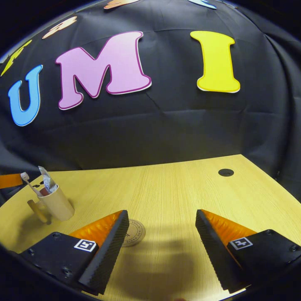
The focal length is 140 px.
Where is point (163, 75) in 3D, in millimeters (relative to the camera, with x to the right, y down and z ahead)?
(37, -274, 373)

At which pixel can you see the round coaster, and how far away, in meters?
(134,234), 0.217 meters

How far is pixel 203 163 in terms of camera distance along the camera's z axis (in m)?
0.47

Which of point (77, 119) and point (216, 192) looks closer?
point (216, 192)

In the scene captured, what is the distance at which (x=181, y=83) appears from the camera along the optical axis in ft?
1.25

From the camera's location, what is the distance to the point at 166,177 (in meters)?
0.43

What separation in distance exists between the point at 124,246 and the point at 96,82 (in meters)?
0.52

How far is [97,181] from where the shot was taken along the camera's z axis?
472 mm

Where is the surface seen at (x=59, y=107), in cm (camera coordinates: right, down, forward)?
(-36.7, -19.8, 42.5)

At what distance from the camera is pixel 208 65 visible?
0.34m

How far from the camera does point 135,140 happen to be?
1.614ft

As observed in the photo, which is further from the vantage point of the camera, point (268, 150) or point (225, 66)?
point (268, 150)

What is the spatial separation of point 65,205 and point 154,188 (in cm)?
26.4

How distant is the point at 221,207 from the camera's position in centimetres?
24.2

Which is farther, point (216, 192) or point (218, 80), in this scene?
point (218, 80)

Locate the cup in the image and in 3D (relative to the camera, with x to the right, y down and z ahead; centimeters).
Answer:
[56,204], at (-23.6, 14.7, 24.9)

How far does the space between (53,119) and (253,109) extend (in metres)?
0.82

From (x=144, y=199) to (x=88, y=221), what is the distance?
6.43 inches

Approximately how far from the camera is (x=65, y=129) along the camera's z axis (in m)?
0.48
